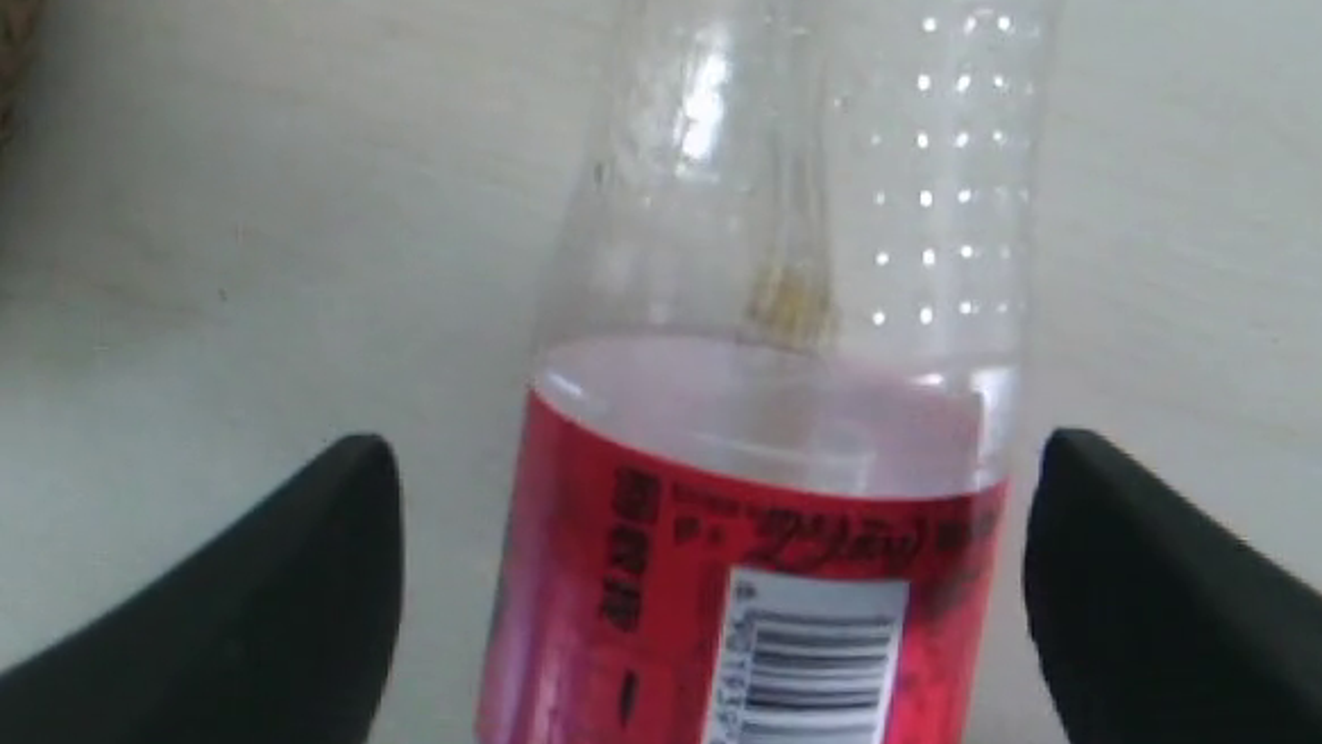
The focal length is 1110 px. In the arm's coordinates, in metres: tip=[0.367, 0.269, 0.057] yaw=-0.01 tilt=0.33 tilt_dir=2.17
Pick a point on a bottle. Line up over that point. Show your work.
Bottle: at (763, 470)
Where the gripper would land: (717, 512)
Offset right in the image ≈ 0.005 m
Offset up in the image ≈ 0.006 m
Image right, in the arm's axes = (cos(yaw), sin(yaw)) = (cos(-0.01), sin(-0.01)) = (1.000, -0.010)
Image up, in the arm's axes = (-sin(yaw), cos(yaw)) = (0.010, 1.000)
Move = offset right × image right + offset up × image up = 0.005 × (1.000, -0.010) + 0.006 × (0.010, 1.000) = (0.005, 0.006) m
Target = tip + move = (0.367, 0.269) + (0.005, 0.006) = (0.372, 0.275) m
Distance to move = √(0.005² + 0.006²) = 0.008 m
Lined up before the move (within 0.02 m)? 0.008 < 0.02, so yes
